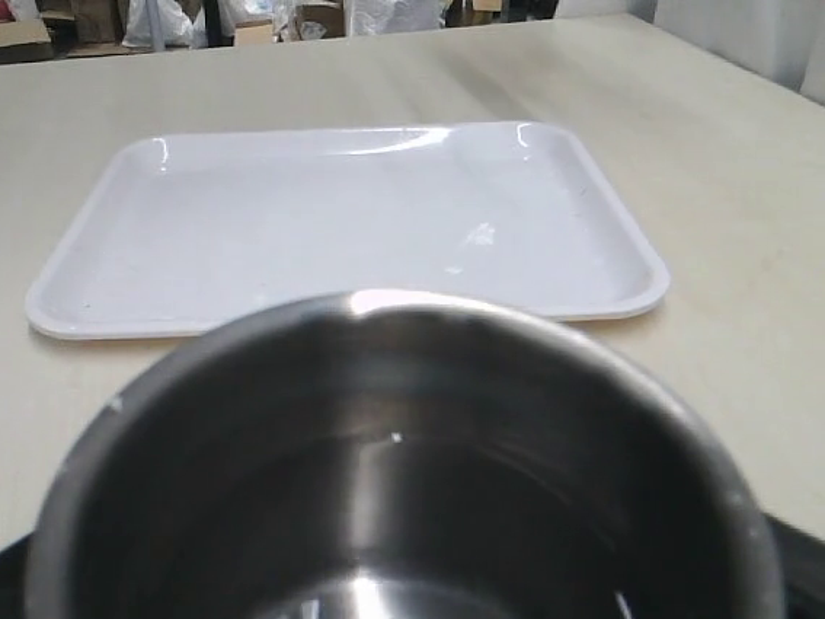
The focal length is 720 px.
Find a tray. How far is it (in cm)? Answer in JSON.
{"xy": [202, 229], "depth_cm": 35.6}
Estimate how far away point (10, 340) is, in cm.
28.6
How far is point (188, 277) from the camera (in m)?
0.32
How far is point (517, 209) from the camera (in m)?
0.37
